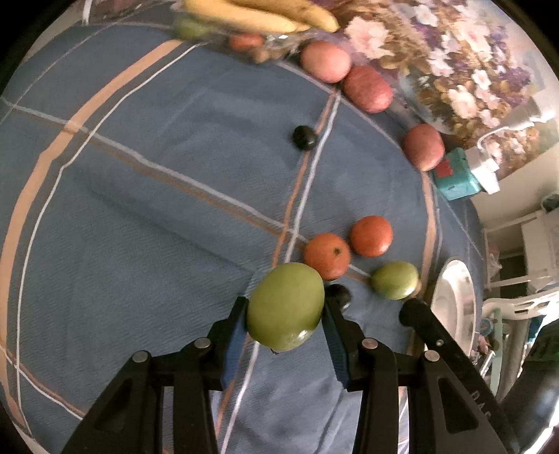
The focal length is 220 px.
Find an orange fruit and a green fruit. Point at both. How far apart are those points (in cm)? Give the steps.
Orange fruit: pixel (327, 253), depth ≈ 15.2 cm
Green fruit: pixel (286, 305), depth ≈ 9.4 cm
Offset across the image ≈ 3.7 cm
Depth offset = 15.2 - 9.4 = 5.8 cm
Distance = √(offset across the image² + depth offset²) = √(3.7² + 5.8²) = 6.9 cm
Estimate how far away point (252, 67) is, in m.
0.191
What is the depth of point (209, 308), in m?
0.133
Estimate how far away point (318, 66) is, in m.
0.214
